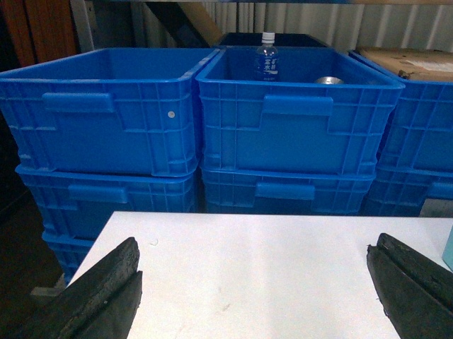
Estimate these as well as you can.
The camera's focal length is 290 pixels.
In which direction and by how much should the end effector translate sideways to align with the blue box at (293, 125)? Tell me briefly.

3.6 inches right, approximately.

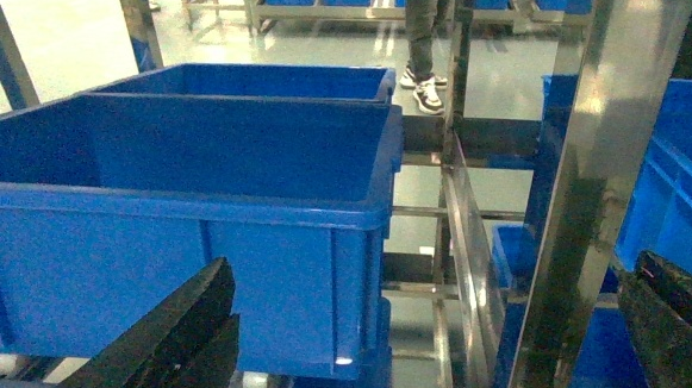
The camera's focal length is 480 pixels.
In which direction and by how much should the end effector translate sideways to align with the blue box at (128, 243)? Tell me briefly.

8.3 inches left, approximately.

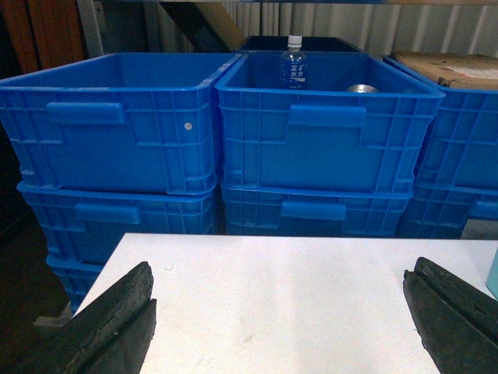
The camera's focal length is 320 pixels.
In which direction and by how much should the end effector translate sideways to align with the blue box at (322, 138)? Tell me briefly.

3.6 inches right, approximately.

